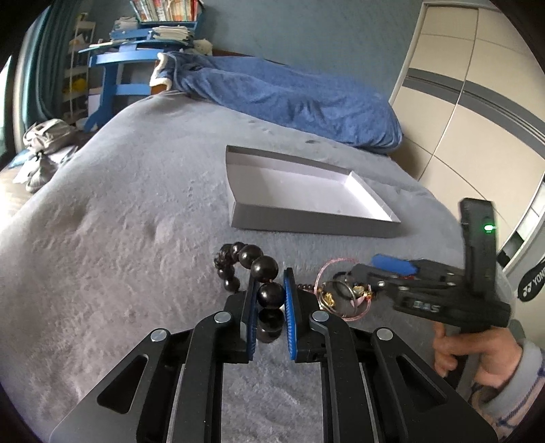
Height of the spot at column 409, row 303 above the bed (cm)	6.6
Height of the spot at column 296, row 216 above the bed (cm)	2.9
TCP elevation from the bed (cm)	5.9
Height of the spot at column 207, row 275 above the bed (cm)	0.0
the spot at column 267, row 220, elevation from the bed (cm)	1.8
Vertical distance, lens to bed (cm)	16.3
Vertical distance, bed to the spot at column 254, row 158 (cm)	1.7
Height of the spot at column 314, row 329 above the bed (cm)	9.3
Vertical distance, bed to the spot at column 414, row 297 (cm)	7.2
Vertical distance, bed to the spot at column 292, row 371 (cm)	0.0
